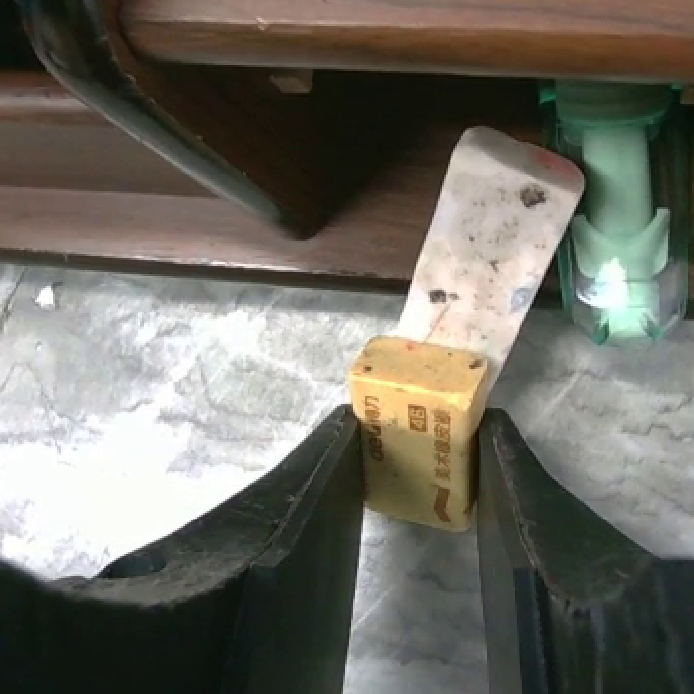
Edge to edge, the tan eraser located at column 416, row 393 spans 0.020 meters.
